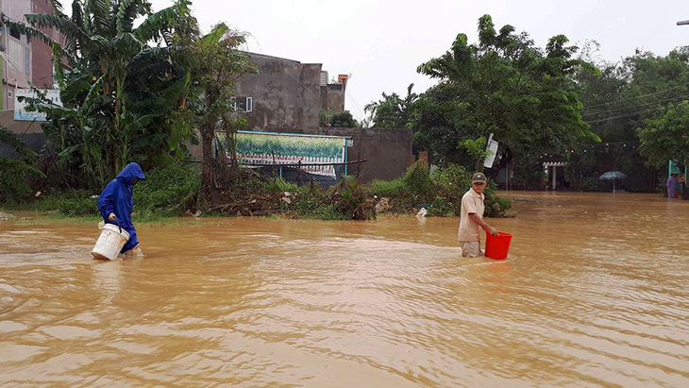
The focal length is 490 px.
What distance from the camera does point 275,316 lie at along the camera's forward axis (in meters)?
4.06

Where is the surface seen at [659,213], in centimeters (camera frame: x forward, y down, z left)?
(1786, 72, -1145)

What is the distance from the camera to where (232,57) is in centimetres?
1344

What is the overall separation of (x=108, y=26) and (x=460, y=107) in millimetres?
11078

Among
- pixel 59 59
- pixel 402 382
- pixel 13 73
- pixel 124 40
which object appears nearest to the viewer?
pixel 402 382

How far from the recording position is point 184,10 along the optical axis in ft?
43.4

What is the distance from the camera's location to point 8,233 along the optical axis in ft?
30.7

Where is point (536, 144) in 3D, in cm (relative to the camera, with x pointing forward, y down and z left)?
(2192, -219, -858)

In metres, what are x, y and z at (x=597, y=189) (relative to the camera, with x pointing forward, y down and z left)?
(42.28, -0.41, -21.82)

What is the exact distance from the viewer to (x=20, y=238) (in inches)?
344

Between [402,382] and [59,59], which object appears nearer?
[402,382]

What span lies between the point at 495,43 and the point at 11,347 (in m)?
17.9

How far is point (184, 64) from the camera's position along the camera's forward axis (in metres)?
13.7

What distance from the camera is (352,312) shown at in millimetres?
4230

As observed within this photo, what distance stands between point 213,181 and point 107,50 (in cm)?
461

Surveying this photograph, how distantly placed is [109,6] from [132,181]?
29.4 feet

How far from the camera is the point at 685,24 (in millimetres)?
14883

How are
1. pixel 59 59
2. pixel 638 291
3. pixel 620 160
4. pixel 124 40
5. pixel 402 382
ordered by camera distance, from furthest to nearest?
pixel 620 160, pixel 59 59, pixel 124 40, pixel 638 291, pixel 402 382

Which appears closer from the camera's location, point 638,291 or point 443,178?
point 638,291

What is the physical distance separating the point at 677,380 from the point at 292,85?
2281 cm

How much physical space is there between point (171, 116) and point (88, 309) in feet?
35.6

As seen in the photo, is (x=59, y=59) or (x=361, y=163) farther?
(x=361, y=163)

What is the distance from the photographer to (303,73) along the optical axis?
24.6 meters
